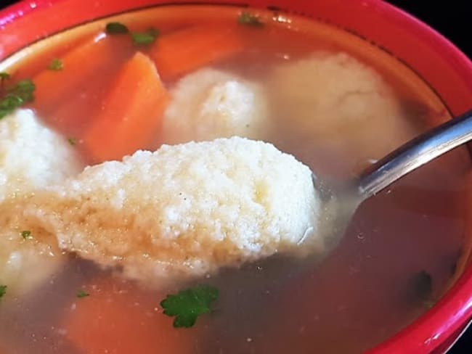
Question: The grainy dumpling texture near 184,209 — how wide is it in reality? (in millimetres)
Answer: 27 mm

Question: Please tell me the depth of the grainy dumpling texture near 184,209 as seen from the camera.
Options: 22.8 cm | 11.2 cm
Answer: 22.8 cm

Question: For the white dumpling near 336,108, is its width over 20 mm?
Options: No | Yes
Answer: Yes

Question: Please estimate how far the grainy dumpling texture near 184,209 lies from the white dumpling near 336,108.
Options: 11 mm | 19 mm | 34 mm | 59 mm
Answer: 59 mm

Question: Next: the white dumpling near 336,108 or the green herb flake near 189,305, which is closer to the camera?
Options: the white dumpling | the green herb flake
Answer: the green herb flake

